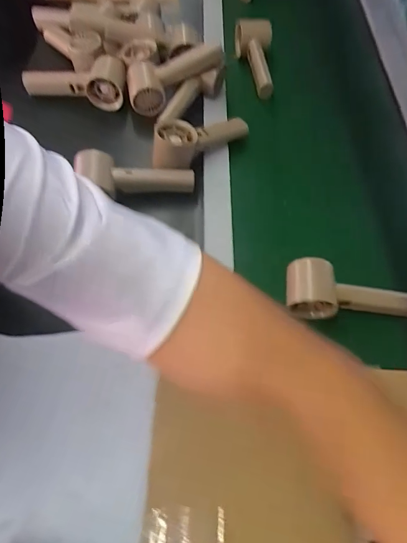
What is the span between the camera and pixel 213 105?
0.623 metres

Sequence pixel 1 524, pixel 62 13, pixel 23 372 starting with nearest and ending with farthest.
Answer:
pixel 1 524
pixel 23 372
pixel 62 13

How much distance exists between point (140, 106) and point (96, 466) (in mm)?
499

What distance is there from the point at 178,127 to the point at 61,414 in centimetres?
38.4

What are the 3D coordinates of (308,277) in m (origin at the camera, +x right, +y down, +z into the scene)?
(0.125, 0.007, 0.438)

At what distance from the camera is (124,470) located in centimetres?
36.3

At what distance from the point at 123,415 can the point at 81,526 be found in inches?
3.88

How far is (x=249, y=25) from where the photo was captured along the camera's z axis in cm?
65.0

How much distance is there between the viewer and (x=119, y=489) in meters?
0.356

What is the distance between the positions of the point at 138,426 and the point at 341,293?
268mm

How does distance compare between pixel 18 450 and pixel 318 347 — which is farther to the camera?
pixel 18 450

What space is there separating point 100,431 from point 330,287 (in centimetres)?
29.5

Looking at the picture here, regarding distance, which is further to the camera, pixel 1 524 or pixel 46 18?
pixel 46 18

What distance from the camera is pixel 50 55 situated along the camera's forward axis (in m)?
0.675

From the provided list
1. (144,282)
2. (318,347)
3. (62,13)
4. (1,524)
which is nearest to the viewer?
(144,282)

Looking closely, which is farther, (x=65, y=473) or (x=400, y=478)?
(x=65, y=473)

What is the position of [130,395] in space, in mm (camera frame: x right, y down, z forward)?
(-75, 128, 385)

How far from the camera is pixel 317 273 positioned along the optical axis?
0.433 m

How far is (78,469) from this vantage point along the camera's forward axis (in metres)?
0.361

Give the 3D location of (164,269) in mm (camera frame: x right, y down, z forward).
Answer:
(-21, -1, 199)

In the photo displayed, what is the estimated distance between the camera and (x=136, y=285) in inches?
7.49

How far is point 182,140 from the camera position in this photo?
512mm

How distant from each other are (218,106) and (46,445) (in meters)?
0.550
